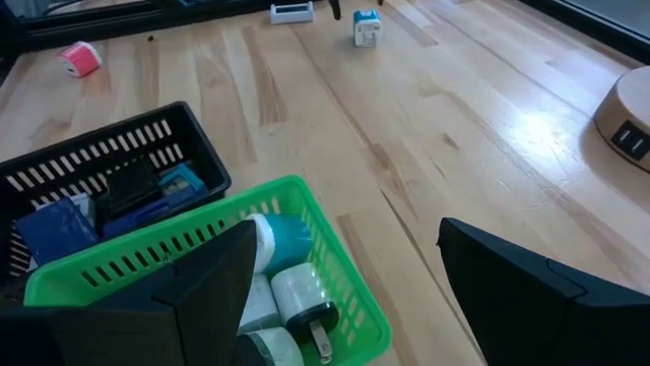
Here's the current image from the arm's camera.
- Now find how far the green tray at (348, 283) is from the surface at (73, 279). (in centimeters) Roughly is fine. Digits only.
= 15
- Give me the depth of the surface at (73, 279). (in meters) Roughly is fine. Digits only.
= 0.18
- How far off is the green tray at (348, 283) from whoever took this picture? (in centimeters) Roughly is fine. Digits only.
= 17
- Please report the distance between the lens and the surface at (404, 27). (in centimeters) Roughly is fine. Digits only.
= 46
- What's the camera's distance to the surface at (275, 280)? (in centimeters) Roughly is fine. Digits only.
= 19
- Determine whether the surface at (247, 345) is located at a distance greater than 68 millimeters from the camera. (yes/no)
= Yes
